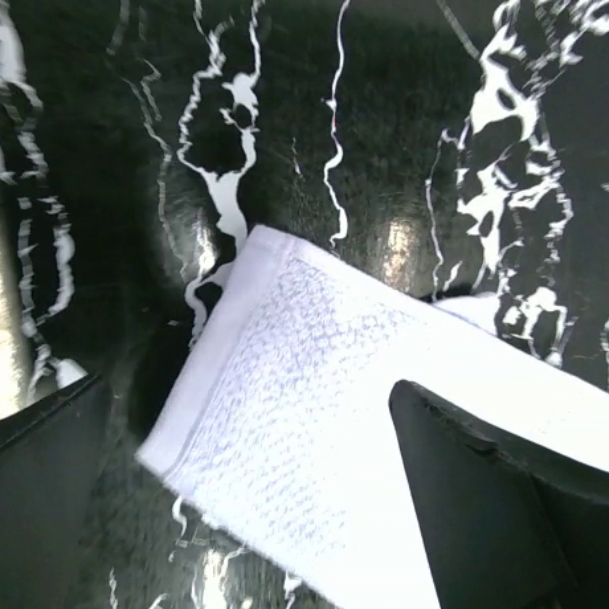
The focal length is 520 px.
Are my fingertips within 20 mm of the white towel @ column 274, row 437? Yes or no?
No.
